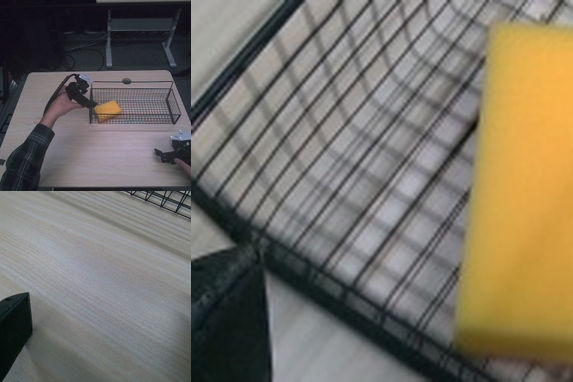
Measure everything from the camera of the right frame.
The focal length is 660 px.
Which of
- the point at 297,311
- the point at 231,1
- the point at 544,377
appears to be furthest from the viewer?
the point at 231,1

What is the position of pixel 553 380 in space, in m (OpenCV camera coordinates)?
(0.055, 0.061, 0.203)

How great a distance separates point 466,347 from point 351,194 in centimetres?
7.3

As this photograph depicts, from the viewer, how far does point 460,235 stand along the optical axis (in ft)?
0.74

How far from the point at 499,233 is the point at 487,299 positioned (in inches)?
0.82

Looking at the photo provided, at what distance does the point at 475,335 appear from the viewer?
0.19m

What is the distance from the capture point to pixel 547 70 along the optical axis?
0.701 ft

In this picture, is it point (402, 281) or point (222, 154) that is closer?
point (402, 281)

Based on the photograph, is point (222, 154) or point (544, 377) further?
point (222, 154)

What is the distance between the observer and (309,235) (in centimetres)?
23.3

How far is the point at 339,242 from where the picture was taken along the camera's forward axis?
0.758ft

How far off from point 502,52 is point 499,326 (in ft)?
0.30

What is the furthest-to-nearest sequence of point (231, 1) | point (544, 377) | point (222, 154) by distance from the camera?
point (231, 1)
point (222, 154)
point (544, 377)

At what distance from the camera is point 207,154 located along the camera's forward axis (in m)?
0.25

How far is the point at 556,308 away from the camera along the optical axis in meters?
0.18

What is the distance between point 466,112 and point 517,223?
65 millimetres

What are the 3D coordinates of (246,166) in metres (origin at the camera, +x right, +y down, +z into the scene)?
(-0.049, -0.008, 0.249)

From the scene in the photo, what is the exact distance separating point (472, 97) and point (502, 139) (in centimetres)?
4.6

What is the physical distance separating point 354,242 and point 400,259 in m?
0.02

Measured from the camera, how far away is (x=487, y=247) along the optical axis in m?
0.19

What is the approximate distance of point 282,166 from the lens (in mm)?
247

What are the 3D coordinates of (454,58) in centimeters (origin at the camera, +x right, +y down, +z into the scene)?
(2.9, -5.1, 25.6)
